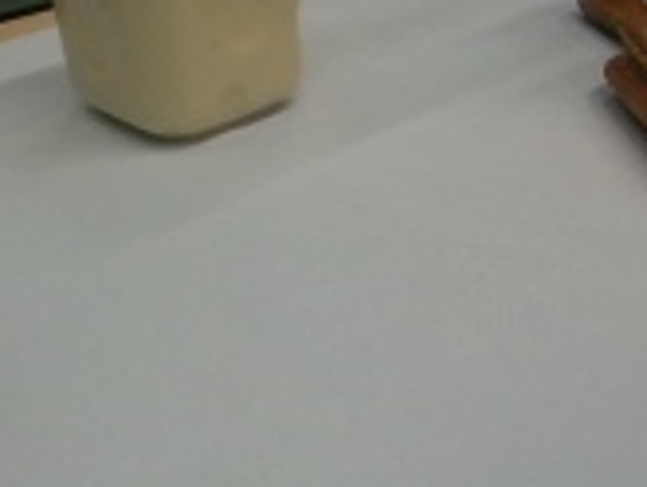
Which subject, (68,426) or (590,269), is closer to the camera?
(68,426)

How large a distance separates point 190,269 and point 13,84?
7.87 inches

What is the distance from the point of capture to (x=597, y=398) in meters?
0.22

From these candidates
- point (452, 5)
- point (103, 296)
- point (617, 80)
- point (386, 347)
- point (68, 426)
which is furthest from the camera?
point (452, 5)

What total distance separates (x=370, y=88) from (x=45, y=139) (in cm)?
14.8

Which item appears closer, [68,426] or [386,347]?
[68,426]

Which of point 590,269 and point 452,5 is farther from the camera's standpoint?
point 452,5

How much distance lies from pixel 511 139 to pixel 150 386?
0.632ft

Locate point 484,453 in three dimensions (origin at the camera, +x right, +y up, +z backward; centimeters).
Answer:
(3.8, -5.0, -20.1)

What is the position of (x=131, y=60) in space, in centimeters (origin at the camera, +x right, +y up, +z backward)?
(-7.4, 7.0, -33.2)

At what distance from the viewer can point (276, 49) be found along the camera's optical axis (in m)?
0.36

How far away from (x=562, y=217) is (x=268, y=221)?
0.333 feet

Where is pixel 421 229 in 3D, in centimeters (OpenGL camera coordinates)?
(3.3, 0.4, -28.9)

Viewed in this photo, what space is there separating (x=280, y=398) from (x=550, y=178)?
15.2 cm

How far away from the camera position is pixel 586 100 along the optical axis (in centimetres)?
38.2

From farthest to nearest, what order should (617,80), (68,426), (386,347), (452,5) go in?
(452,5)
(617,80)
(386,347)
(68,426)

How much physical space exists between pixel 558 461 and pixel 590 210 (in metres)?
0.12

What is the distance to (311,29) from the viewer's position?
1.558 feet

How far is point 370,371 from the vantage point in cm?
22.8

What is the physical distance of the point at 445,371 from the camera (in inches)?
8.95

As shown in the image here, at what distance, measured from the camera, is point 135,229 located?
0.965ft

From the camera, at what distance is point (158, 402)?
8.62 inches

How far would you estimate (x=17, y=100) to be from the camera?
0.40 metres
